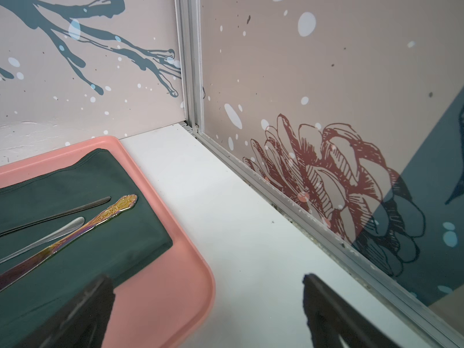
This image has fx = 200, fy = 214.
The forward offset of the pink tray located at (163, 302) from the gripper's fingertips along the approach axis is 5.2 cm.
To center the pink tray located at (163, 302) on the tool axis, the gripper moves 3.9 cm left and 9.9 cm down.
